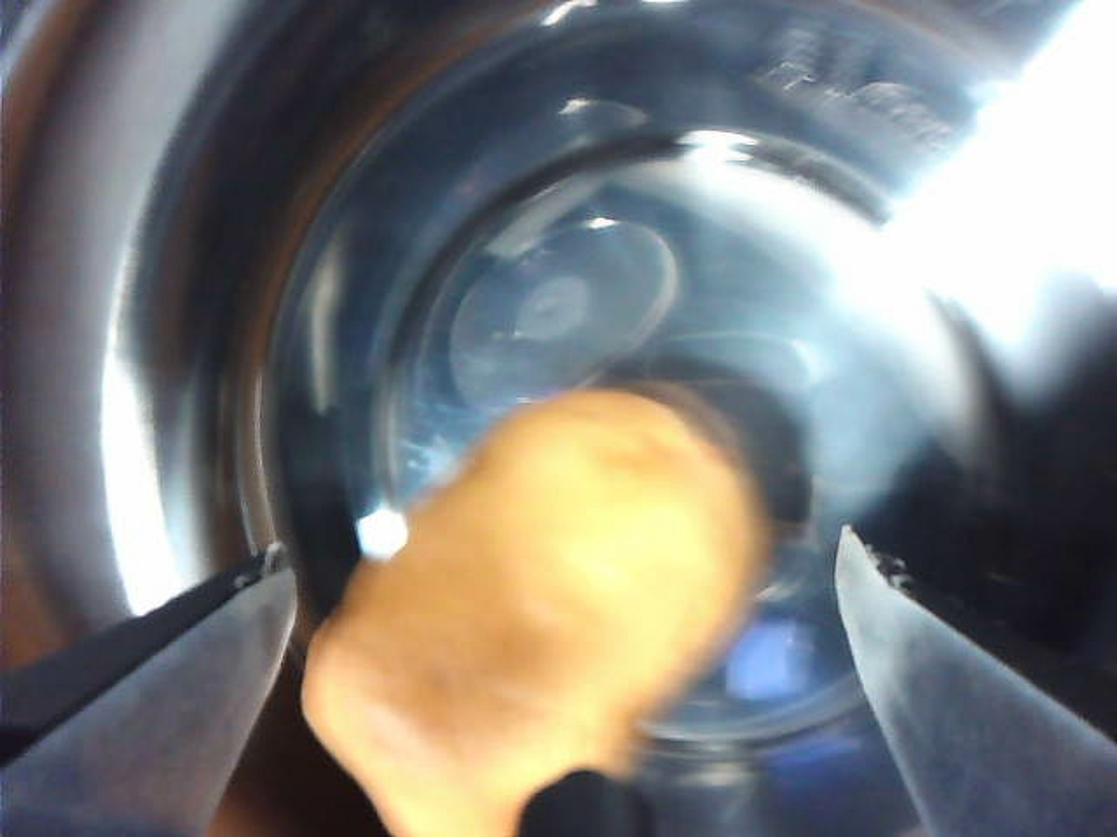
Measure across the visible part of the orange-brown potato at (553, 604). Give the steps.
Actual span ≈ 8.0 cm
Edge pixels: (372, 798), (709, 440)
Apparent span = √((709 - 372)² + (798 - 440)²) = 492 px
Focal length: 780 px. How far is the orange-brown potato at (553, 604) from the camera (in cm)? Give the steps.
Distance from the camera = focal length · actual span / apparent span = 780 · 8.0 / 492 = 12.7 cm
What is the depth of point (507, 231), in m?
0.190
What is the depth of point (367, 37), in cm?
14.5
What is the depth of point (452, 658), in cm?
12.2
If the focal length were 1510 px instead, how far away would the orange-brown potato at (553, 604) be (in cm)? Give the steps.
Distance from the camera = focal length · actual span / apparent span = 1510 · 8.0 / 492 = 24.6 cm
